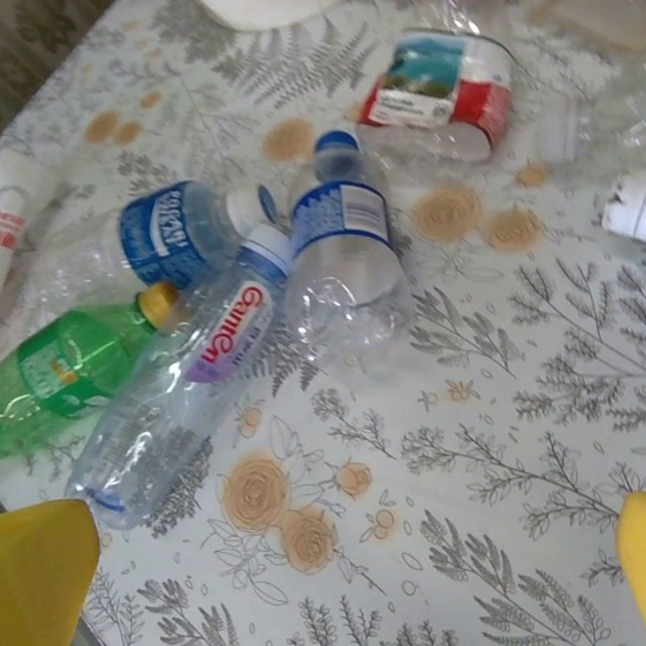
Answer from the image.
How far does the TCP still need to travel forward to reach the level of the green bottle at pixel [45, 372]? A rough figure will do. Approximately 19 centimeters.
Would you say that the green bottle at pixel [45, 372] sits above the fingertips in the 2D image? Yes.
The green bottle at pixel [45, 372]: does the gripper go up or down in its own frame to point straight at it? Down.
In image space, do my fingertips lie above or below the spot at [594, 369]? Below.
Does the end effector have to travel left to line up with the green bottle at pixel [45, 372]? Yes.
